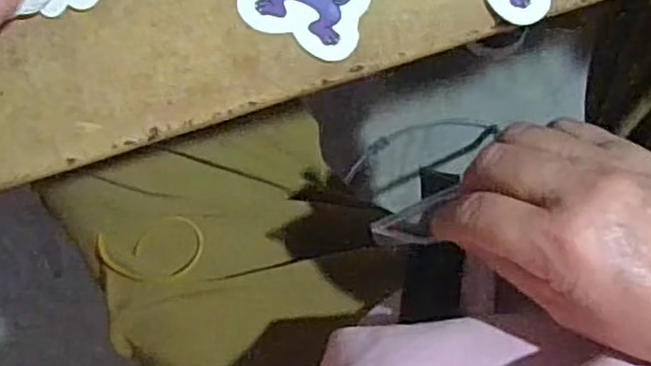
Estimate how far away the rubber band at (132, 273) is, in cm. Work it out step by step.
Edge pixels: (100, 263), (204, 237)
Actual size ≈ 6.5 cm
Size in pixels = √((204 - 100)² + (263 - 237)²) = 107 px
Focal length ≈ 680 px
Depth = focal length · actual size / size in pixels = 680 · 6.5 / 107 = 41.3 cm
